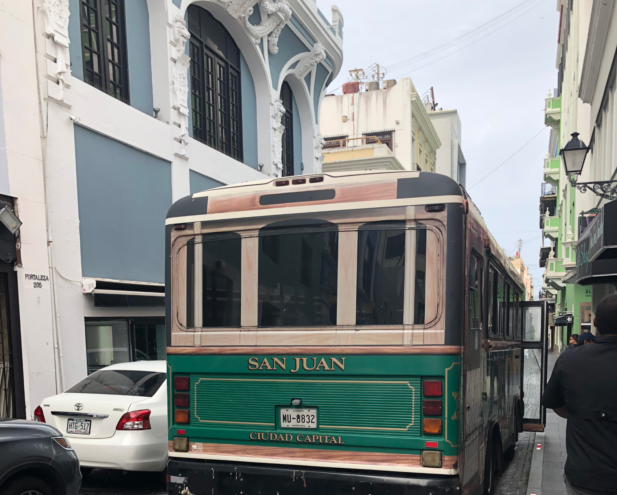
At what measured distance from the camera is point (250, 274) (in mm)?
5316

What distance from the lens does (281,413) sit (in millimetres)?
5082

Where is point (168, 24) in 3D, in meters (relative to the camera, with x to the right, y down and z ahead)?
(-3.05, -4.85, 13.83)

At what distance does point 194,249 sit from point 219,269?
302 millimetres

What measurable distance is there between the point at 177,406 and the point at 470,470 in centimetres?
250

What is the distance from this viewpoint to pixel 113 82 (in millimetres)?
12680

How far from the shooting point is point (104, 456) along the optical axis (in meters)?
6.56

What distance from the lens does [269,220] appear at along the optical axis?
532 cm

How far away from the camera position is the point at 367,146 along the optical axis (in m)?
30.2

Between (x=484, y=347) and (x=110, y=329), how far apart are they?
322 inches

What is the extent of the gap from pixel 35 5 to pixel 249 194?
23.5ft

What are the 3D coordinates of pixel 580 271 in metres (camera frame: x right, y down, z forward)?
(4.77, 0.42, 11.12)

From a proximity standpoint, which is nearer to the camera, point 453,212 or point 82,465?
point 453,212

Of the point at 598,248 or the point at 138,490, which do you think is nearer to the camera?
the point at 138,490

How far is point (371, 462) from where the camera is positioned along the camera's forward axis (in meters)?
4.80

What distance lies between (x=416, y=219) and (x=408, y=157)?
30984 millimetres

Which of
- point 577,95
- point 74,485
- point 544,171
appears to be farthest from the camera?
point 544,171

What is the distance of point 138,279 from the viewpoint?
12.6 meters

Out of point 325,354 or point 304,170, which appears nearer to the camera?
point 325,354

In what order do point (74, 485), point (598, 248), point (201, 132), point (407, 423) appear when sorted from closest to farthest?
point (407, 423), point (74, 485), point (598, 248), point (201, 132)

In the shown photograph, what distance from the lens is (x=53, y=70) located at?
10484mm

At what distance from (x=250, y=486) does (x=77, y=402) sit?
2.65 metres

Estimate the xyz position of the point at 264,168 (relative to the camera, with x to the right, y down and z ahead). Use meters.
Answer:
(-1.32, -2.34, 18.83)
